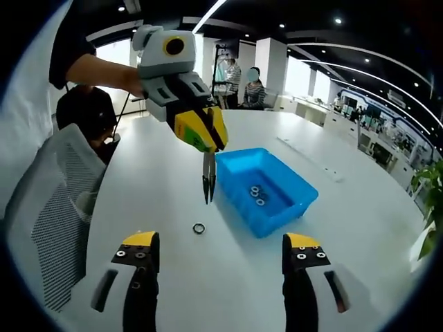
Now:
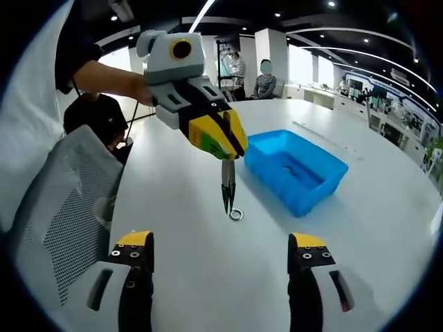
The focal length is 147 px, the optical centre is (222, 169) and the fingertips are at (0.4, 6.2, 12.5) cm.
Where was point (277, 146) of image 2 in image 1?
[251, 163]
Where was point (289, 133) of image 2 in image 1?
[265, 152]
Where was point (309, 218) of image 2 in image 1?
[271, 239]
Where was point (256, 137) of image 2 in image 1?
[228, 154]
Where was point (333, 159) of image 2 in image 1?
[304, 184]
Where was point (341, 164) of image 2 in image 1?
[312, 190]
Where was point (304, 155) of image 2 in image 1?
[277, 176]
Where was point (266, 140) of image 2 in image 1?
[238, 158]
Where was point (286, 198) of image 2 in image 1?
[249, 218]
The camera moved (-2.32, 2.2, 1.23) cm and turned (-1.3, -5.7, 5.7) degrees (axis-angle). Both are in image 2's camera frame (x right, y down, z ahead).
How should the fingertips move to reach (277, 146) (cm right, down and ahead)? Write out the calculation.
Match in image 1: (251, 163)
Lens distortion: too large to triangulate
Depth ≈ 30.0 cm
Right of the camera ≈ 11.9 cm
Down from the camera ≈ -5.0 cm
Offset = (right, down, depth) − fingertips = (11.9, -5.0, 30.0) − (0.4, 6.2, 12.5) = (11.5, -11.2, 17.5) cm
Between the fingers? no
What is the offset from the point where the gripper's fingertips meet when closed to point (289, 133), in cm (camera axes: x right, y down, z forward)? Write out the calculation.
Match in image 1: (265, 152)
Lens distortion: too large to triangulate
Depth ≈ 28.6 cm
Right of the camera ≈ 14.5 cm
Down from the camera ≈ -7.7 cm
Offset = (right, down, depth) − fingertips = (14.5, -7.7, 28.6) − (0.4, 6.2, 12.5) = (14.1, -13.9, 16.1) cm
Between the fingers? no
